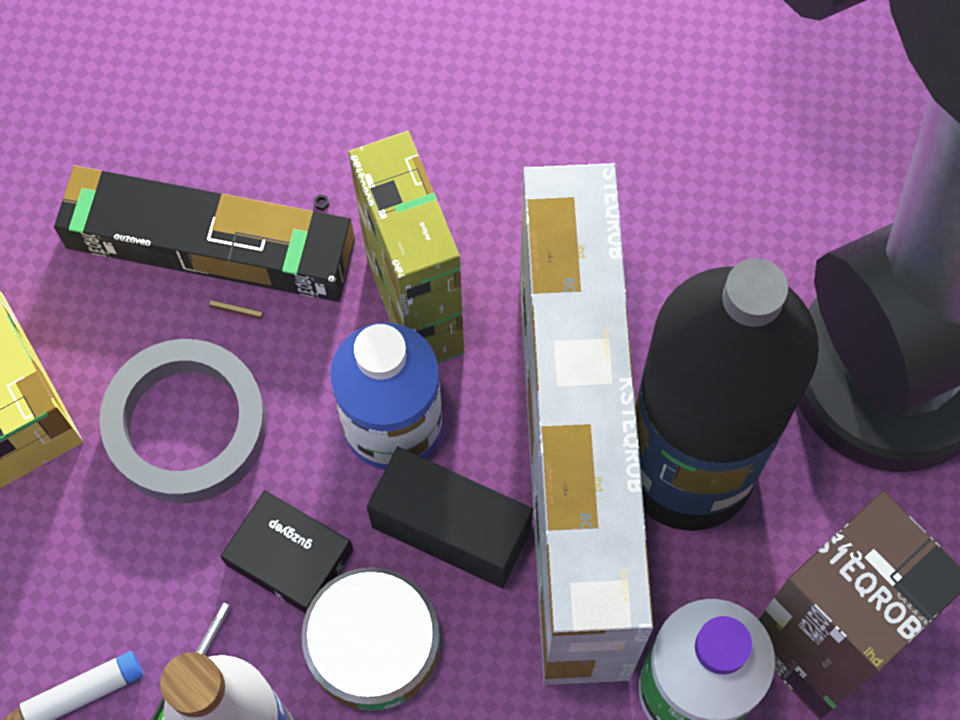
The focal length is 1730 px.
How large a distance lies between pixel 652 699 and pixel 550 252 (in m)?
0.274

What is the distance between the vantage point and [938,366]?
3.217ft

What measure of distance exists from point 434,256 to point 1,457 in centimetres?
31.4

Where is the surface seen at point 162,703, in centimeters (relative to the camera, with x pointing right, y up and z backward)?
(-19.7, -21.3, -107.4)

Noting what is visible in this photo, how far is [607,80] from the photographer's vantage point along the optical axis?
123.6 centimetres

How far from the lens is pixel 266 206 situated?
3.813ft

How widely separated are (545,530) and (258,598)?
0.242m

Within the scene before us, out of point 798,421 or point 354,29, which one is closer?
point 798,421

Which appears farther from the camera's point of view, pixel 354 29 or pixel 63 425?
pixel 354 29

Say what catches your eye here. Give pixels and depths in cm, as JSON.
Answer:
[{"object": "bottle", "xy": [720, 390], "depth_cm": 89.2}]

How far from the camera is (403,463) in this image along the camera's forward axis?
1082mm

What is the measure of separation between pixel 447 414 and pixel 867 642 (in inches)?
13.56

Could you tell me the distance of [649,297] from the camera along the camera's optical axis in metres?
1.179

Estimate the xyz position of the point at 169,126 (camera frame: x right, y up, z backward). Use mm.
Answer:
(-220, 166, -1226)

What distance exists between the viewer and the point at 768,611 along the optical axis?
1.007m

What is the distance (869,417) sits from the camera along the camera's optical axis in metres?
1.112

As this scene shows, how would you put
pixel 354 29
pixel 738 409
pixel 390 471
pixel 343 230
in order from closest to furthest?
pixel 738 409 < pixel 390 471 < pixel 343 230 < pixel 354 29

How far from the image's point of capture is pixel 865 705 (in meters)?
1.084
